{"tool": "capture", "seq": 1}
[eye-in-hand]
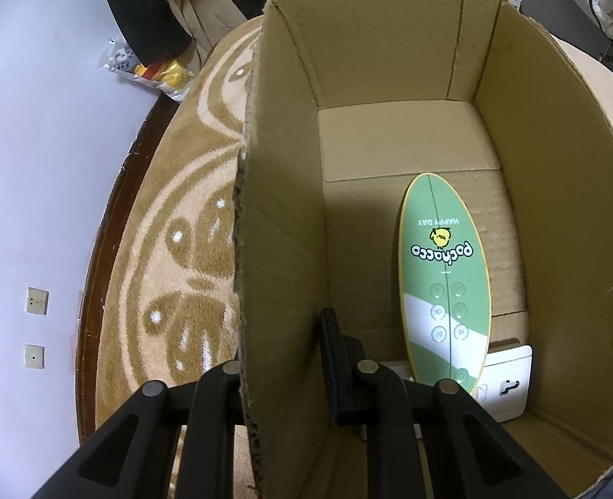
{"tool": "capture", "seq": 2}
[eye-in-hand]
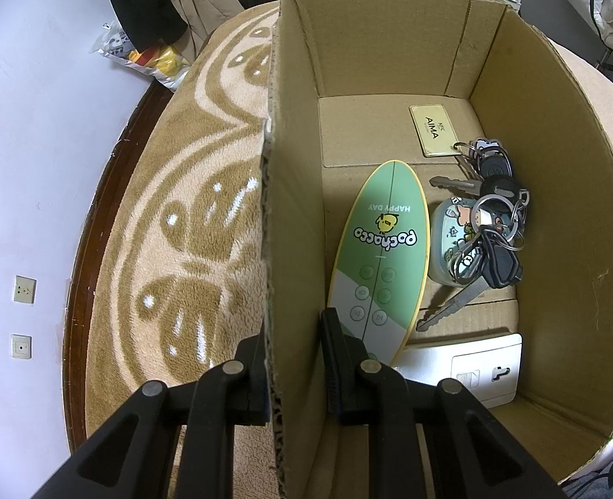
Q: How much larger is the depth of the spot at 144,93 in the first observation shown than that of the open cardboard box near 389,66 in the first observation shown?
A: 670 mm.
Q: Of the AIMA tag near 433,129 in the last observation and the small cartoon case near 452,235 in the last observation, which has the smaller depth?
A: The small cartoon case.
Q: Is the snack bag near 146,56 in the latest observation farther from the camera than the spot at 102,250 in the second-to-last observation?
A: No.
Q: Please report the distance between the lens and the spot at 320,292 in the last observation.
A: 134 mm.
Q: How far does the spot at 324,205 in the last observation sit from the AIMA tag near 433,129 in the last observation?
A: 103 mm.
